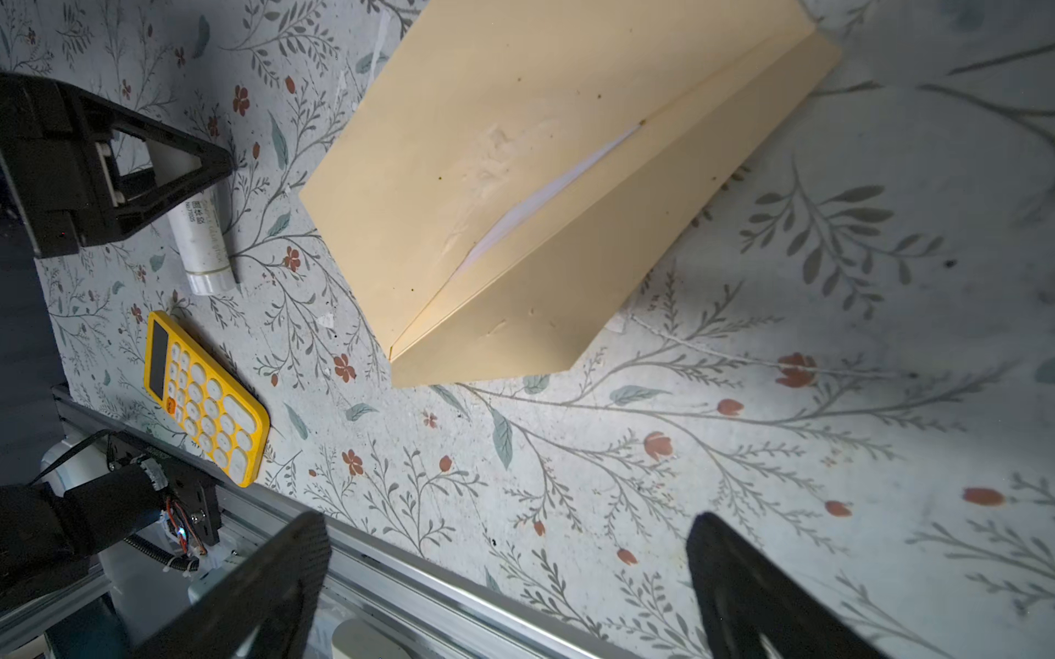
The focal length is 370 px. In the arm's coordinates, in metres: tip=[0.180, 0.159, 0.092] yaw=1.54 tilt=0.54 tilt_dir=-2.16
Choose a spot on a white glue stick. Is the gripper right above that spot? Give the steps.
White glue stick: at (192, 218)
Spot straight below the gripper: (588, 406)
Offset right in the image ≈ -0.261 m
Offset up in the image ≈ 0.084 m
Image right, in the arm's axes = (cos(yaw), sin(yaw)) = (cos(1.54), sin(1.54)) = (0.031, 1.000)
Image up, in the arm's axes = (-sin(yaw), cos(yaw)) = (-1.000, 0.031)
Move = offset right · image right + offset up · image up = -0.261 · (0.031, 1.000) + 0.084 · (-1.000, 0.031) = (-0.092, -0.258) m
Target = tip + move = (0.180, 0.159) + (-0.092, -0.258) = (0.088, -0.099) m
Distance to move = √((-0.092)² + (-0.258)²) = 0.274 m
Lined up (within 0.02 m)? 0.274 ≥ 0.02, so no
